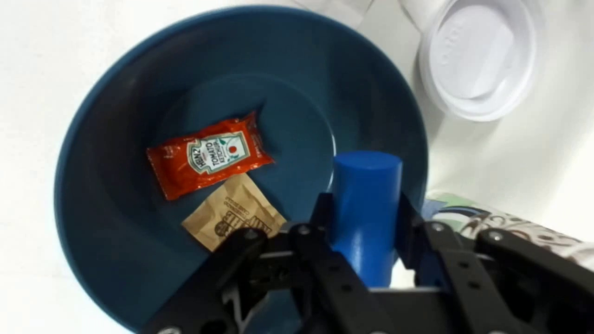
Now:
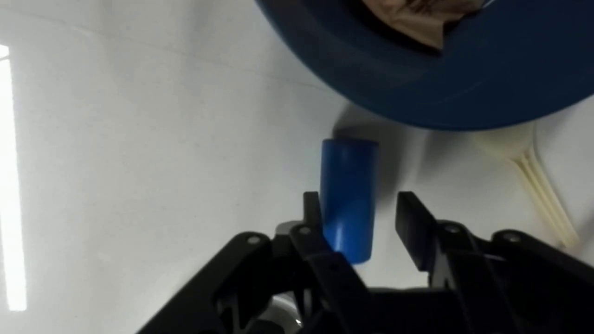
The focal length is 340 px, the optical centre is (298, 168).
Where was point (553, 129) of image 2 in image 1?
hidden
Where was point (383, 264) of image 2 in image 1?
out of view
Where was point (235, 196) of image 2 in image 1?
out of view
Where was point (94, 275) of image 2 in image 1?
out of view
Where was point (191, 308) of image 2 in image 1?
on the gripper
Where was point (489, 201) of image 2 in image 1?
out of view
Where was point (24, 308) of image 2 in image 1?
out of view
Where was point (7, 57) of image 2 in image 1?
out of view
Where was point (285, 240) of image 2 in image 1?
on the gripper
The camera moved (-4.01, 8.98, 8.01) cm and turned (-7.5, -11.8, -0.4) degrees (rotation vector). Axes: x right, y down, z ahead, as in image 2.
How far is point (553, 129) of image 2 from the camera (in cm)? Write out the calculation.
Same point in image 1: hidden, so can't triangulate
Depth ~ 20.7 cm
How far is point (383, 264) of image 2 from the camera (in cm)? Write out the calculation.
Same point in image 1: out of view, so can't triangulate
Depth ~ 23.7 cm
